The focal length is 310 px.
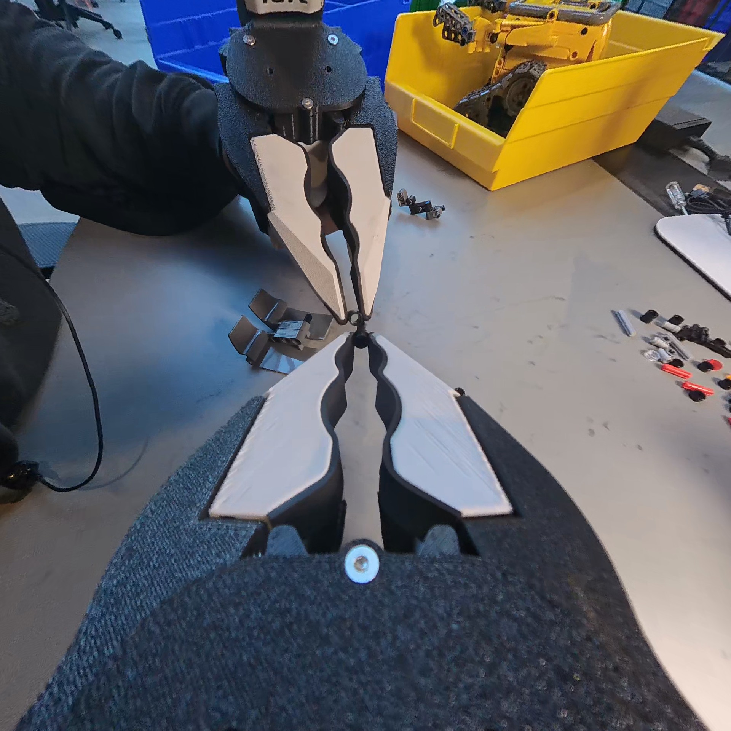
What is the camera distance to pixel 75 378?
19.9 cm

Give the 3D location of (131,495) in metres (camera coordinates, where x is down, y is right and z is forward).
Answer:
(0.069, -0.124, 0.162)

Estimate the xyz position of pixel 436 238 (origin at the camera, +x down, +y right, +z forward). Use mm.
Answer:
(-120, 67, 291)

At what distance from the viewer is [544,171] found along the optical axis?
0.359 meters

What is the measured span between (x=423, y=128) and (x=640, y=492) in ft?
1.322

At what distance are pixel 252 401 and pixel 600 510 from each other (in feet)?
0.616

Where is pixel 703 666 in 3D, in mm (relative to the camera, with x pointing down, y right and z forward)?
(129, 145, 131)

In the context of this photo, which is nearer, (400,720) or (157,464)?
(400,720)

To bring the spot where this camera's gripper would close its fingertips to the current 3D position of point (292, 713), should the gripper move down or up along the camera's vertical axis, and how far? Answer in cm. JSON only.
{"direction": "down", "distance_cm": 5.7}

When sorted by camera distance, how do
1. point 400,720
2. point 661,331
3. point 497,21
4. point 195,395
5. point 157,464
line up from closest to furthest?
point 400,720 < point 157,464 < point 195,395 < point 661,331 < point 497,21

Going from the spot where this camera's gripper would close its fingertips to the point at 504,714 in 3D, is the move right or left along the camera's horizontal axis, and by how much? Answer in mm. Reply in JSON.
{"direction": "right", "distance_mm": 17}

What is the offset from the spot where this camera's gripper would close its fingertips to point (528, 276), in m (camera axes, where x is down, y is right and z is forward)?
(-0.063, 0.141, 0.113)

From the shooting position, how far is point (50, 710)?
4.0 cm

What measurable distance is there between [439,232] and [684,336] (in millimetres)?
208

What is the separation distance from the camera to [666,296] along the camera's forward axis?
25.6 centimetres

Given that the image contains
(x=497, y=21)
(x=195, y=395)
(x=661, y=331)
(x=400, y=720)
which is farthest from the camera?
(x=497, y=21)

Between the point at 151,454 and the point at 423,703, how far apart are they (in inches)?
7.38

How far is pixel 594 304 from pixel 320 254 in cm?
23.0

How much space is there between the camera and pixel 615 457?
0.181m

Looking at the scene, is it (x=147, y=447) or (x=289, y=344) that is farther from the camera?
(x=289, y=344)

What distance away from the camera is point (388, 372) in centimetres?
10.6

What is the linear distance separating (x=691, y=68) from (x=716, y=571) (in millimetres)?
511

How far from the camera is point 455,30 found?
0.326m

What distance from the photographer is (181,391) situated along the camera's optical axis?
0.646 ft

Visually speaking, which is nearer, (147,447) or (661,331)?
(147,447)

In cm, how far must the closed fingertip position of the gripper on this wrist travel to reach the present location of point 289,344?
8.4

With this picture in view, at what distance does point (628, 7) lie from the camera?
3.438 m
